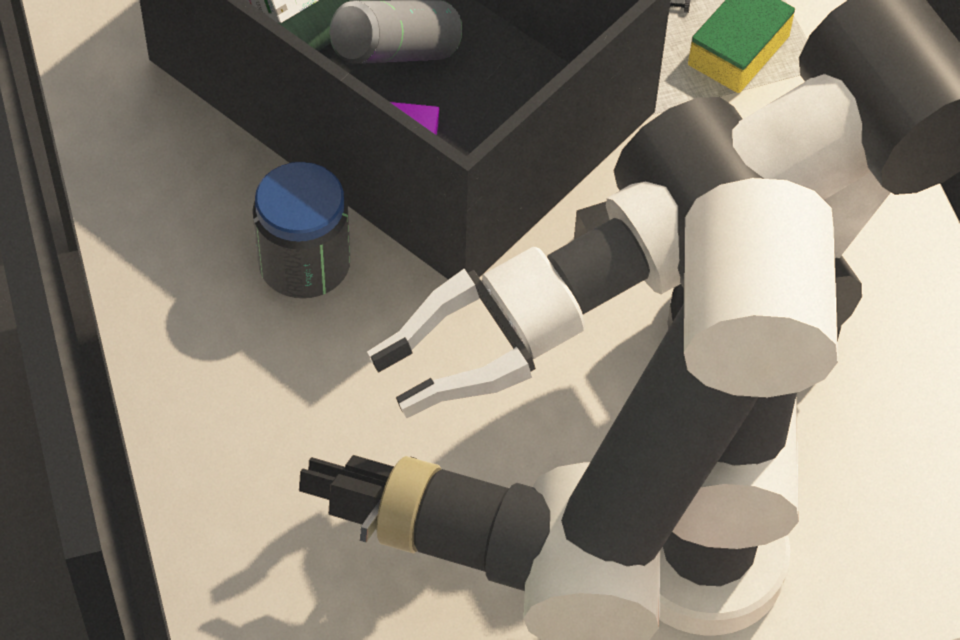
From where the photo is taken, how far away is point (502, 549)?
62.51 inches

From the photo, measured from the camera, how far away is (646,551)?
1553 mm

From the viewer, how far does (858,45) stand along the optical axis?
162.6 centimetres

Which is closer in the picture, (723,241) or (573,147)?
(723,241)

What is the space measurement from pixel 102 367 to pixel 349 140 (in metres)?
1.098

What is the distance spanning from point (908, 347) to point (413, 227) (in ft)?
1.402

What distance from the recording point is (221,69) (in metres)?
1.921

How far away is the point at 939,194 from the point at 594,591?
23.61 inches

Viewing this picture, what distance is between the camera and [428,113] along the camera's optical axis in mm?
1959

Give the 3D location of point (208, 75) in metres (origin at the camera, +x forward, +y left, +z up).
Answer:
(1.947, 0.238, 0.215)

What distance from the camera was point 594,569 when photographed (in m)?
1.550

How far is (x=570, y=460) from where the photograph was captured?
5.885 ft

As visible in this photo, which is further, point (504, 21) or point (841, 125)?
point (504, 21)

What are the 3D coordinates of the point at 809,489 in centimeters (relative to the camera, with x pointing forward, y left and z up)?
(178.4, -26.5, -13.6)

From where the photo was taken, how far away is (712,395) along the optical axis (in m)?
1.437

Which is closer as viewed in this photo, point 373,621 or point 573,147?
point 373,621

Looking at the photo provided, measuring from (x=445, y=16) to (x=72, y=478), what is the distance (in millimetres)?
849

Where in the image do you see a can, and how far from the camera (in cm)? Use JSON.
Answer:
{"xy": [395, 31], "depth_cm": 190.0}
